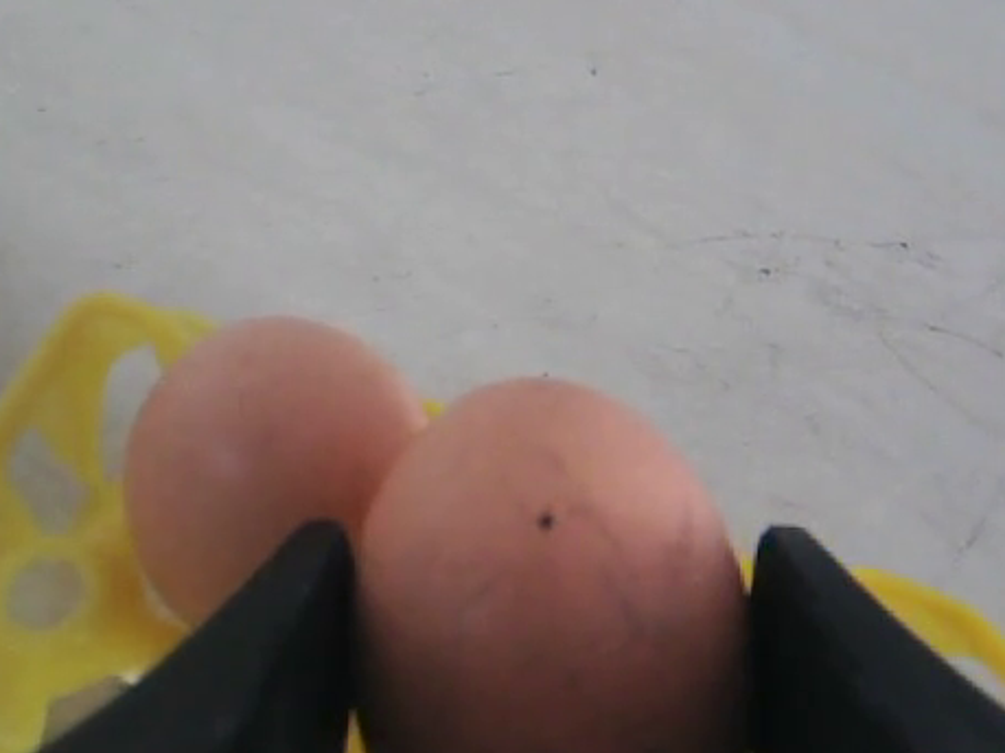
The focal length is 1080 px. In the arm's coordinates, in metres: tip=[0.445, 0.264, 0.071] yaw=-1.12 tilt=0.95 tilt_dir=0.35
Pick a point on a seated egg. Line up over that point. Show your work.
Seated egg: at (257, 458)
Going straight down, the gripper lands at: (553, 599)
Error right in the image ~ -0.035 m
Error up in the image ~ 0.019 m
Image right, in the arm's axes = (cos(yaw), sin(yaw)) = (cos(-1.12), sin(-1.12)) = (0.436, -0.900)
Image up, in the arm's axes = (-sin(yaw), cos(yaw)) = (0.900, 0.436)
Move = error right * image right + error up * image up = -0.035 * (0.436, -0.900) + 0.019 * (0.900, 0.436) = (0.002, 0.040) m
Target = tip + move = (0.445, 0.264) + (0.002, 0.040) = (0.447, 0.304) m
Distance to move = sqrt(0.002**2 + 0.040**2) = 0.040 m
Lined up already (within 0.02 m)? 0.040 >= 0.02, so no
